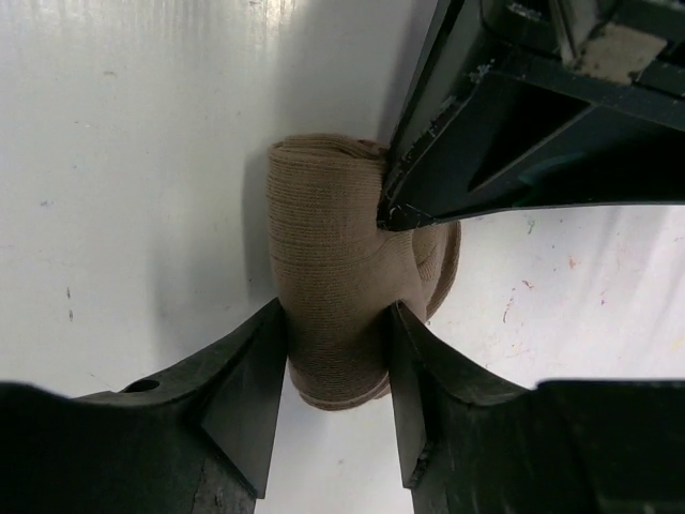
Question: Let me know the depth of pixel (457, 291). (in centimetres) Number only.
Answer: 19.0

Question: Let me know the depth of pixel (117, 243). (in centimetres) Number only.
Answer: 13.2

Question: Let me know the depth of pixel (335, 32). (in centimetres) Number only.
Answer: 13.1

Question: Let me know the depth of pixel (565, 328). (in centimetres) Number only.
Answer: 22.8

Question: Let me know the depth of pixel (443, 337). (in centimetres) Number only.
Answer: 19.7

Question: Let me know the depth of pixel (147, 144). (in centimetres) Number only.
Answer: 12.4

